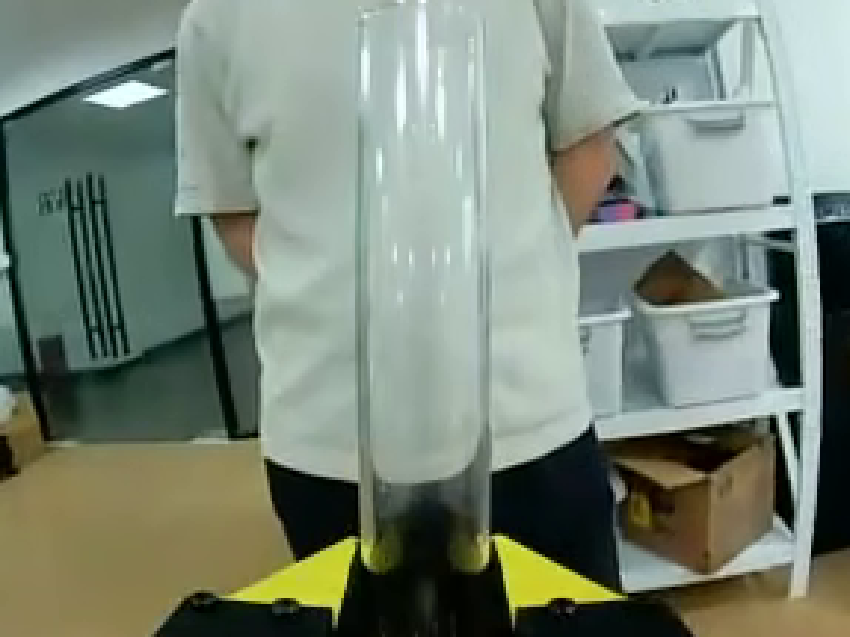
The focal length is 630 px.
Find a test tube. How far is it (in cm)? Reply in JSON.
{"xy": [422, 279], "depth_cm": 10.0}
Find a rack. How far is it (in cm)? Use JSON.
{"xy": [694, 28], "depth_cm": 127.7}
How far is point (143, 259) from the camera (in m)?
3.386
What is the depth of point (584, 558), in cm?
65.9
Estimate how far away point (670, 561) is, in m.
1.386
